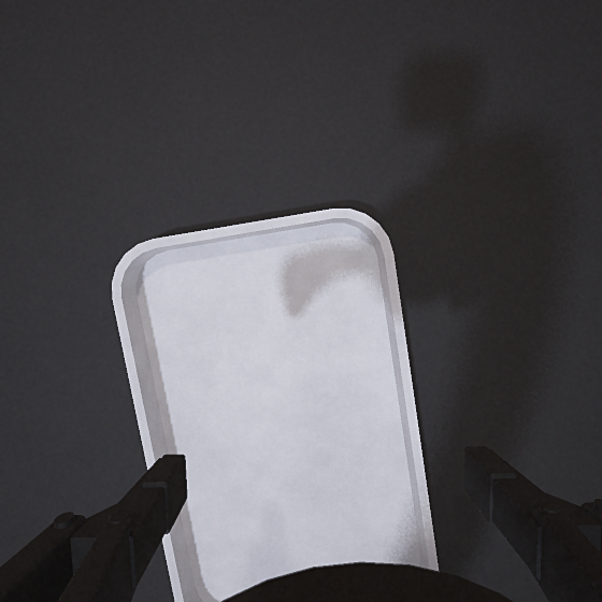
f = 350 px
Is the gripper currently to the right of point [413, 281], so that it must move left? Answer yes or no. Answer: no
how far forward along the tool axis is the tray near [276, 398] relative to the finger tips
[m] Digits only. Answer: 0.134
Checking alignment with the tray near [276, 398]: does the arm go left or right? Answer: left
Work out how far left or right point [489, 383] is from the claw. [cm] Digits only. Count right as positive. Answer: +13.7
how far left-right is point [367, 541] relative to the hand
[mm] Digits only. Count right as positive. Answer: +43
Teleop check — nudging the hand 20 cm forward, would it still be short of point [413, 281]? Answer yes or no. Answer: no
